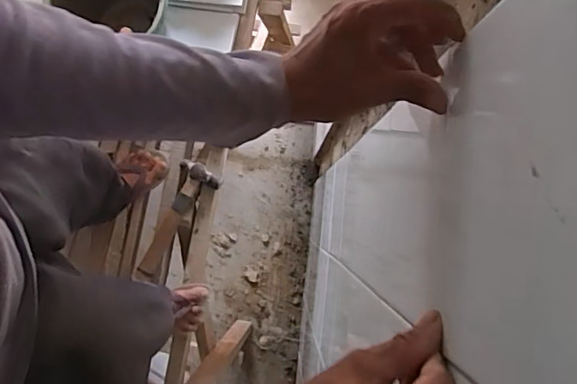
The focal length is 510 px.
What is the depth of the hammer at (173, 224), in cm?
119.0
